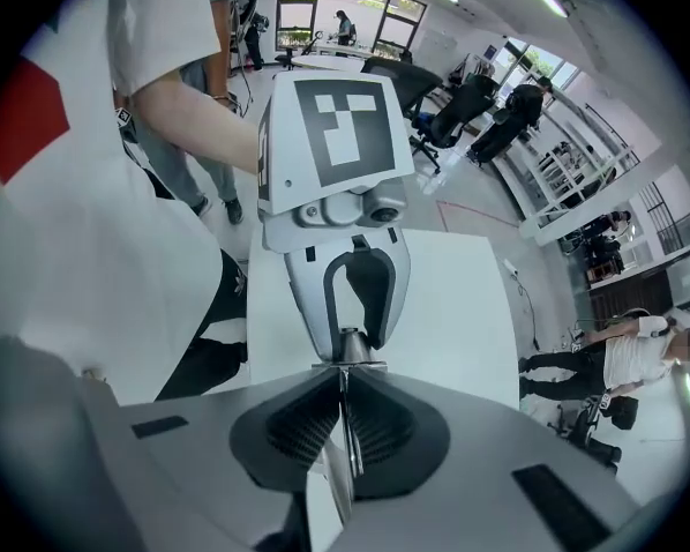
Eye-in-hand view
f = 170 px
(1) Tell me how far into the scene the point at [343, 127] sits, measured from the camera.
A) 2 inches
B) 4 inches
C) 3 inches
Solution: C
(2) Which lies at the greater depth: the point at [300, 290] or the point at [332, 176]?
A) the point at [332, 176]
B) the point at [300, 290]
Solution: B
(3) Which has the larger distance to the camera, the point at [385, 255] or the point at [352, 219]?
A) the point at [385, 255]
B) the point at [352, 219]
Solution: A
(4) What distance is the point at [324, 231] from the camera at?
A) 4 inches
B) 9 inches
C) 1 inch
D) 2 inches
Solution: A
